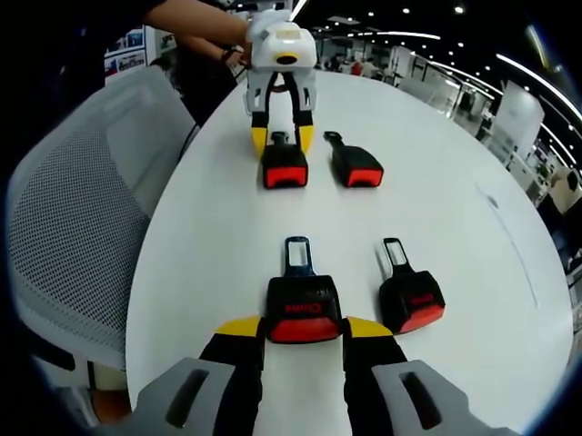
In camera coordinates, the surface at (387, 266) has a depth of 16.8 cm.
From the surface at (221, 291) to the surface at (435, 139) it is 62.0 cm.
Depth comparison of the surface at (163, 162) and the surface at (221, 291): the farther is the surface at (163, 162).
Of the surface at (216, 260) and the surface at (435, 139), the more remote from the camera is the surface at (435, 139).
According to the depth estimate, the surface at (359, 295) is 15.0 cm from the camera.
